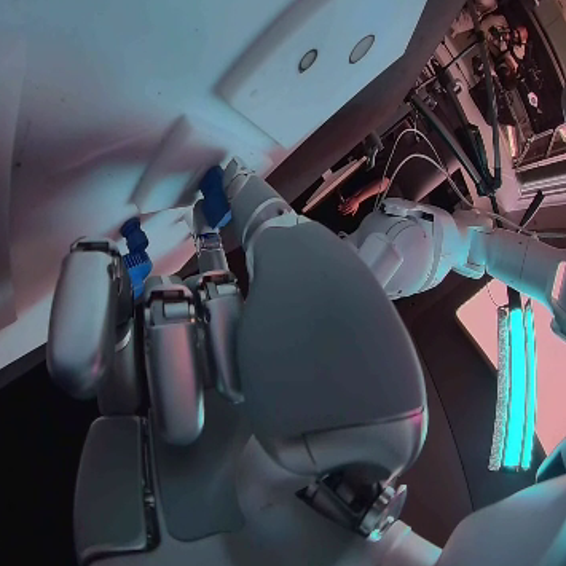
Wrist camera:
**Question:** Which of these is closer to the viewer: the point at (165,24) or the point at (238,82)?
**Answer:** The point at (165,24)

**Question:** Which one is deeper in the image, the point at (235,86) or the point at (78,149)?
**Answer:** The point at (235,86)

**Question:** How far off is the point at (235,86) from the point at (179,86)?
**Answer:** Roughly 1.0 in

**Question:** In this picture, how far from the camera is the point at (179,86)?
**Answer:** Roughly 2.4 in

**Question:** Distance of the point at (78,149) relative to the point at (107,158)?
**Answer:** Roughly 0.6 in

